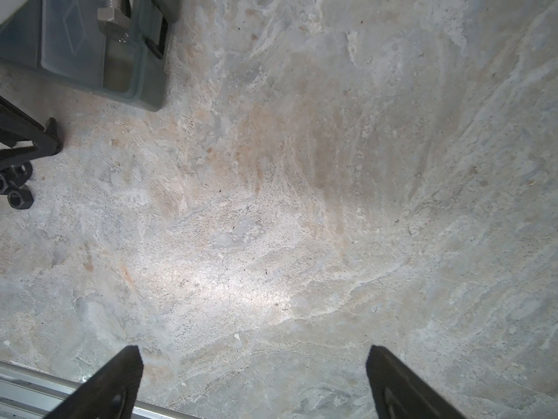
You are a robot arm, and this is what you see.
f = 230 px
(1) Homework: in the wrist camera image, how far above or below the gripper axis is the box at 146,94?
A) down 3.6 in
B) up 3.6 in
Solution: B
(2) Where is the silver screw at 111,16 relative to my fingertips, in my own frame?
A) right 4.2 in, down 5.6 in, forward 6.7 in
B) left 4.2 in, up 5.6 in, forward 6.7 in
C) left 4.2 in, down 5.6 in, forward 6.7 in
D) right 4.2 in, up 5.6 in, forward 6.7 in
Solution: B
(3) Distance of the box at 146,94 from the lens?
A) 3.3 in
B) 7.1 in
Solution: B
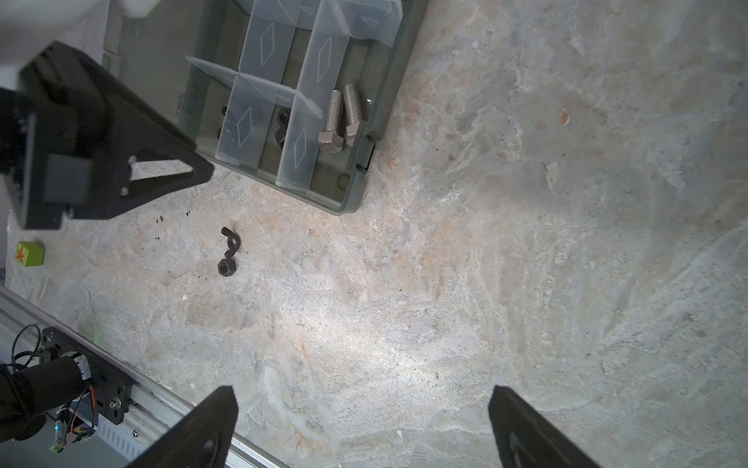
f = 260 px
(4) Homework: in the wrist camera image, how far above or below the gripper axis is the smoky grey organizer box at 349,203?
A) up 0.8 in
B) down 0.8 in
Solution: A
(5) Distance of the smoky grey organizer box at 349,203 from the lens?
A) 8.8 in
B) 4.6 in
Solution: A
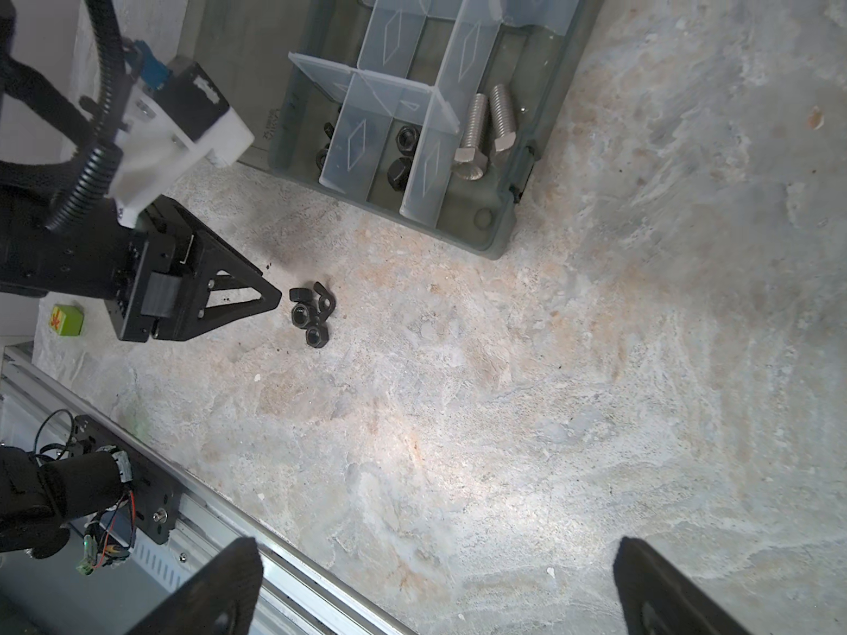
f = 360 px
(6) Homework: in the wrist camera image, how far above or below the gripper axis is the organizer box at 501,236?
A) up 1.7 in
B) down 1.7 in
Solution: A
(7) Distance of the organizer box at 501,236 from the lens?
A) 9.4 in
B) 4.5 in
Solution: A
